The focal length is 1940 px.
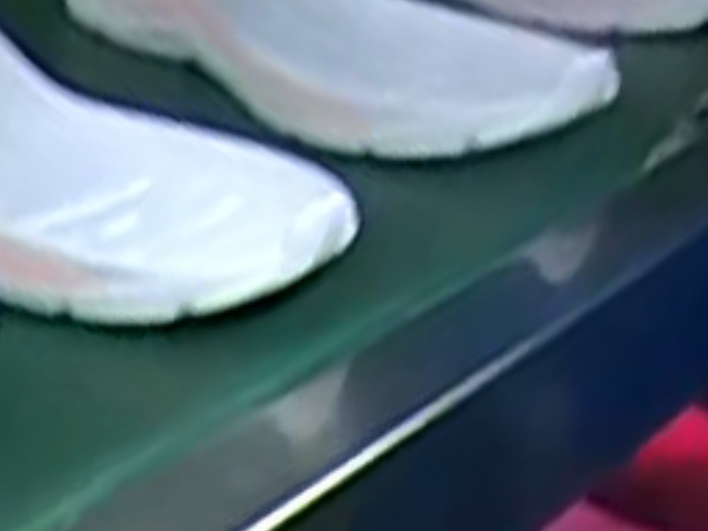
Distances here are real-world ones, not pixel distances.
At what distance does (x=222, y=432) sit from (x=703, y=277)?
1.028 ft

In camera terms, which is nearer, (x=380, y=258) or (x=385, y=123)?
(x=380, y=258)

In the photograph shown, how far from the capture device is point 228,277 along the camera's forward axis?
536 millimetres

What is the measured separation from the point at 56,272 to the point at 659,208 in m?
0.23

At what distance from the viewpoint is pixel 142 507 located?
506mm

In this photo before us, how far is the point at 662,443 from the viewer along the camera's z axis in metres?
0.93

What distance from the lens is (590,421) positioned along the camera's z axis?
0.91 meters

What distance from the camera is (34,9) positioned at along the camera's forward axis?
87.7 cm

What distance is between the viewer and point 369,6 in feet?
2.24

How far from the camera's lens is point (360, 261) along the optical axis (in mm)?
562

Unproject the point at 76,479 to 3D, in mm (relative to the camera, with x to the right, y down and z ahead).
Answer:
(-71, 55, 492)

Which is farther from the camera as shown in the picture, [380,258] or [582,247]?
[582,247]

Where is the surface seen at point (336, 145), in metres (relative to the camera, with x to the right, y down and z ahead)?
(-0.006, -0.040, 0.653)

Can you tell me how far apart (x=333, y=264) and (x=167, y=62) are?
0.20 m

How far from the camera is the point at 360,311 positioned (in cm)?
56.5

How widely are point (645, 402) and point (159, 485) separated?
42.3cm

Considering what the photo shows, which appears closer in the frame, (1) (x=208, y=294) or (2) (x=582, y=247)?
(1) (x=208, y=294)

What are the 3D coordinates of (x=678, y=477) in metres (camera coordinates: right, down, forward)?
(0.159, 0.103, 0.951)

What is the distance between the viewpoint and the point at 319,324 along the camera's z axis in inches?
21.92

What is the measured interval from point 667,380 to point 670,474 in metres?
0.10

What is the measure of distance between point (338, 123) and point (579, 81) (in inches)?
3.22
